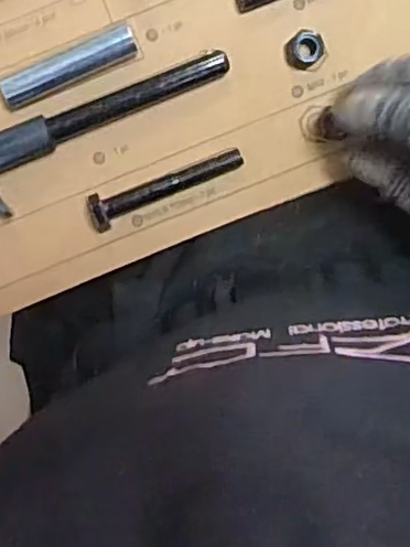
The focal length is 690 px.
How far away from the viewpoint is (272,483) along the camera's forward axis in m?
0.20

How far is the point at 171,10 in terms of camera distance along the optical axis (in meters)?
0.31

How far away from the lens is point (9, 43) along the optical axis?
0.31 metres

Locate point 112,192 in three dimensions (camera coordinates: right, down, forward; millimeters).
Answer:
(-44, -39, 328)

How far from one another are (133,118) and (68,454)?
159 millimetres

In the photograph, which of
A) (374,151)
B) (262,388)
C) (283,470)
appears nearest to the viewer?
(283,470)

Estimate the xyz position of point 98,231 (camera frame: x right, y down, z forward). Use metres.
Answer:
(-0.051, -0.021, 0.331)

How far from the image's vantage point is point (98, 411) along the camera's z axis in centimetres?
25.1

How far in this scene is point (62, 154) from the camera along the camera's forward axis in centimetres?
32.5

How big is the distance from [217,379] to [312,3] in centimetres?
18.4

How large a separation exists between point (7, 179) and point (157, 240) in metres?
0.08

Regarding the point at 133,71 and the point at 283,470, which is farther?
the point at 133,71

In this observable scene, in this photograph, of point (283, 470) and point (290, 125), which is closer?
point (283, 470)

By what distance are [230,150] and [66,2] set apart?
103 millimetres

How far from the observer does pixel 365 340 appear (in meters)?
0.25

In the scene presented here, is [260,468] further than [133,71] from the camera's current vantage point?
No

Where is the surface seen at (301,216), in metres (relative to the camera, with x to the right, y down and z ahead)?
(0.047, -0.029, 0.345)

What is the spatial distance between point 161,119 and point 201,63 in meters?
0.03

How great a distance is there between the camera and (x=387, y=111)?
0.895 feet

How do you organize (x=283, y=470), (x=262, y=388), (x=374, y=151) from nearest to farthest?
(x=283, y=470), (x=262, y=388), (x=374, y=151)

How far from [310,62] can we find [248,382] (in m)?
0.16

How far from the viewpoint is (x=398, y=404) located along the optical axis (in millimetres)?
223

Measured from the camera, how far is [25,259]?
0.33m
